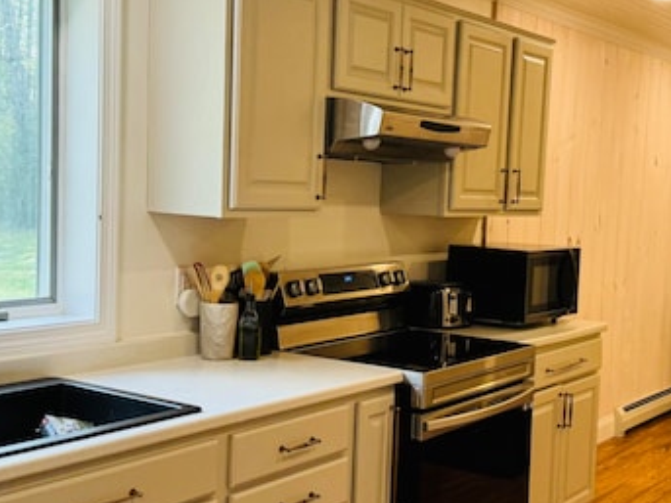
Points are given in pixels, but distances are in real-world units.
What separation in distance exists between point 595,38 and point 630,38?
0.38 m

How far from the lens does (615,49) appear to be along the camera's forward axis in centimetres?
544

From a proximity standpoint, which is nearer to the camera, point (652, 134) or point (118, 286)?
point (118, 286)

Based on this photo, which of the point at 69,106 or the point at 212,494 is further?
the point at 69,106

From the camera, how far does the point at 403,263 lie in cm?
400

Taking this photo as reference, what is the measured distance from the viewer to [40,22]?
2.91 meters

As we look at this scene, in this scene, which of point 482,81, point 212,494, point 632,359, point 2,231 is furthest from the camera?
point 632,359

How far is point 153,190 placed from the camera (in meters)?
2.99

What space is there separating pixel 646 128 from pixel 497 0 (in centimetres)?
183

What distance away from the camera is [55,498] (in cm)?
205

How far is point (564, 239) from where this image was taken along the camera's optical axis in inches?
199

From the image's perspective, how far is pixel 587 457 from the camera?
13.6 feet

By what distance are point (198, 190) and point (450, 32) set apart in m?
1.25

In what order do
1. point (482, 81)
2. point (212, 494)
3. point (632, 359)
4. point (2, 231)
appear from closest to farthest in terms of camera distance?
point (212, 494) < point (2, 231) < point (482, 81) < point (632, 359)

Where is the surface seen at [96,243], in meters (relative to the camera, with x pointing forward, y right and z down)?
(2.90, -0.68, -0.02)

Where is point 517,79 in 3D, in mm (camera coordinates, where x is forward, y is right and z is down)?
(3981, 737, -697)

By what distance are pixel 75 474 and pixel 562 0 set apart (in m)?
3.52

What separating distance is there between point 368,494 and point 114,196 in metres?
1.14

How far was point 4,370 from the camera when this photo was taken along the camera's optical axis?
2.67m

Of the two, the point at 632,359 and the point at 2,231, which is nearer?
the point at 2,231

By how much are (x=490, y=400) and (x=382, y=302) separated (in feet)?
2.29

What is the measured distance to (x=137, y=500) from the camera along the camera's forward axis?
2225 mm

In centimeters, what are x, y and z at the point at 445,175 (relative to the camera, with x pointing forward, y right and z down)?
(371, 41, -29)
